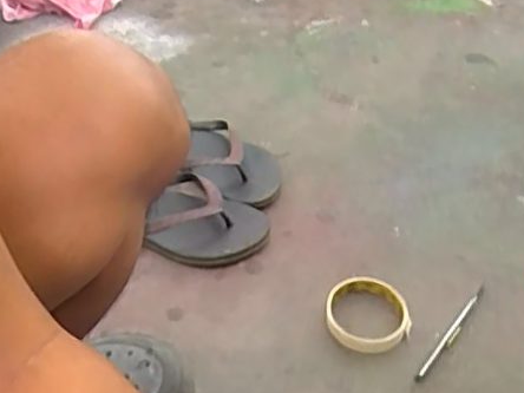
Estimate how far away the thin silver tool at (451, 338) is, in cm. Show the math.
Edge pixels: (483, 288), (414, 380)
True span across the view ≈ 12.0 cm
Span in the image = √((483 - 414)² + (380 - 288)²) = 115 px
Focal length ≈ 680 px
Distance = focal length × true span / span in the image = 680 × 12.0 / 115 = 71.0 cm
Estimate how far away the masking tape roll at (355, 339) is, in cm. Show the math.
Edge pixels: (325, 316), (410, 316)
True span across the view ≈ 9.1 cm
Span in the image = 410 - 325 = 85 px
Distance = focal length × true span / span in the image = 680 × 9.1 / 85 = 72.8 cm
